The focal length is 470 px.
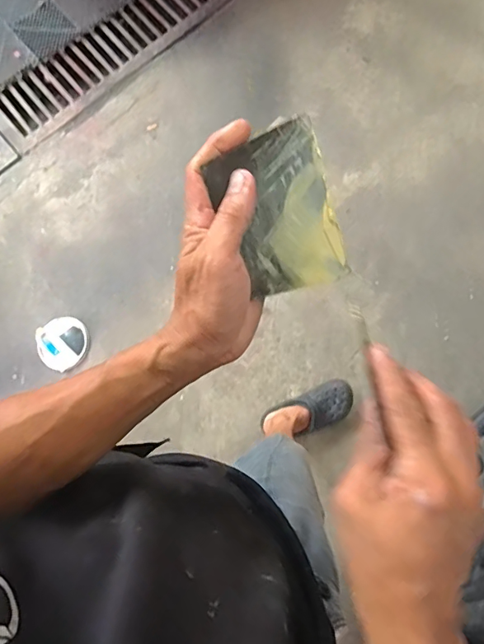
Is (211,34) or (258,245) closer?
(258,245)

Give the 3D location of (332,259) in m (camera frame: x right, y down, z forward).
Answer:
(0.069, -0.048, 0.356)

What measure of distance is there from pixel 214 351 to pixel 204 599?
0.536 feet

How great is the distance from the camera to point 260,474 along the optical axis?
77.3cm

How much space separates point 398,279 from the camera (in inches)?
55.80

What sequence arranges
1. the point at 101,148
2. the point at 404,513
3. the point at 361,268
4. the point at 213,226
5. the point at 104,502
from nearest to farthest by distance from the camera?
1. the point at 404,513
2. the point at 213,226
3. the point at 104,502
4. the point at 361,268
5. the point at 101,148

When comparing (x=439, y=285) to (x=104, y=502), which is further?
(x=439, y=285)

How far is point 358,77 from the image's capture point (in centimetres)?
157.0

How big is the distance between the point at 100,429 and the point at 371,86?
1.596m

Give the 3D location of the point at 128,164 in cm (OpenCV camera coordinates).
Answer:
(-37.1, -51.7, 151.8)

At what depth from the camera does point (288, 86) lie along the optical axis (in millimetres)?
1533

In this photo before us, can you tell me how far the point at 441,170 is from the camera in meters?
1.479

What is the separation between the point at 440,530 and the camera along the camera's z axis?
10.36 inches

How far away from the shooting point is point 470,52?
1566mm

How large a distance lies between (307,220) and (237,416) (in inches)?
43.47

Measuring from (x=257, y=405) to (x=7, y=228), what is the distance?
0.976m

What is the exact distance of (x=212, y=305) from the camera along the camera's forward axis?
11.93 inches

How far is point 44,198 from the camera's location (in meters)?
1.522

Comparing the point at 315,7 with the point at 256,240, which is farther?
the point at 315,7

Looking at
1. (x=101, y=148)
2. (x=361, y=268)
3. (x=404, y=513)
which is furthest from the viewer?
(x=101, y=148)

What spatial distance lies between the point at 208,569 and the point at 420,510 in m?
0.171

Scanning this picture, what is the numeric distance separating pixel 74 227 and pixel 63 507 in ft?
4.035

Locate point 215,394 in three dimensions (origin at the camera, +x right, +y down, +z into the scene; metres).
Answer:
(-0.077, 0.211, 1.398)
